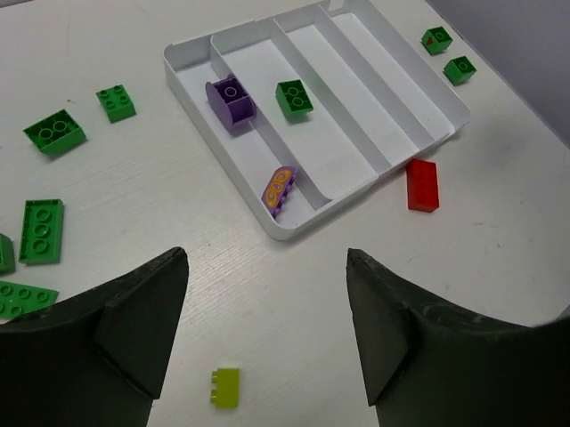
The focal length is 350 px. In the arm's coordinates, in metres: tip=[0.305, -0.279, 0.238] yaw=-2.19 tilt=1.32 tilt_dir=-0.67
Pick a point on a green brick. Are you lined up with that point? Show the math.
Green brick: at (40, 246)
Spot straight below the gripper: (228, 324)
Gap right in the picture ≈ -0.188 m
Gap up in the picture ≈ 0.066 m
Picture right, in the arm's axes = (cos(yaw), sin(yaw)) = (cos(-2.19), sin(-2.19)) = (-0.580, -0.814)
Picture up, in the arm's axes = (-sin(yaw), cos(yaw)) = (0.814, -0.580)
Move = gap right · picture right + gap up · picture up = -0.188 · (-0.580, -0.814) + 0.066 · (0.814, -0.580) = (0.163, 0.115) m
New position = tip + move = (0.305, -0.279) + (0.163, 0.115) = (0.468, -0.164) m
Distance to move = √(0.163² + 0.115²) = 0.199 m
Lined up (within 0.02 m)? 0.199 ≥ 0.02, so no
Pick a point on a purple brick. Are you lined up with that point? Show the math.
Purple brick: at (230, 101)
Spot straight below the gripper: (228, 324)
Gap right in the picture ≈ -0.016 m
Gap up in the picture ≈ 0.244 m
Picture right, in the arm's axes = (cos(yaw), sin(yaw)) = (cos(-2.19), sin(-2.19)) = (-0.580, -0.814)
Picture up, in the arm's axes = (-sin(yaw), cos(yaw)) = (0.814, -0.580)
Move = gap right · picture right + gap up · picture up = -0.016 · (-0.580, -0.814) + 0.244 · (0.814, -0.580) = (0.208, -0.128) m
New position = tip + move = (0.305, -0.279) + (0.208, -0.128) = (0.513, -0.407) m
Distance to move = √(0.208² + (-0.128)²) = 0.244 m
Lined up (within 0.02 m)? 0.244 ≥ 0.02, so no
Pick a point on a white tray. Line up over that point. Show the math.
White tray: at (385, 108)
Spot straight below the gripper: (228, 324)
Gap right in the picture ≈ 0.198 m
Gap up in the picture ≈ 0.294 m
Picture right, in the arm's axes = (cos(yaw), sin(yaw)) = (cos(-2.19), sin(-2.19)) = (-0.580, -0.814)
Picture up, in the arm's axes = (-sin(yaw), cos(yaw)) = (0.814, -0.580)
Move = gap right · picture right + gap up · picture up = 0.198 · (-0.580, -0.814) + 0.294 · (0.814, -0.580) = (0.124, -0.332) m
New position = tip + move = (0.305, -0.279) + (0.124, -0.332) = (0.429, -0.611) m
Distance to move = √(0.124² + (-0.332)²) = 0.354 m
Lined up before moving (within 0.02 m)? 0.354 ≥ 0.02, so no
